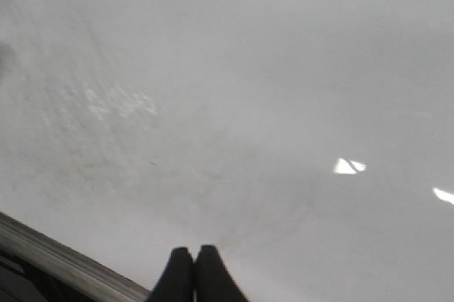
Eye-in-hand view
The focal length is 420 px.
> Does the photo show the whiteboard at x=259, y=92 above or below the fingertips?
above
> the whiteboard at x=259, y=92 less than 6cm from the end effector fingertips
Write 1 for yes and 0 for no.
0
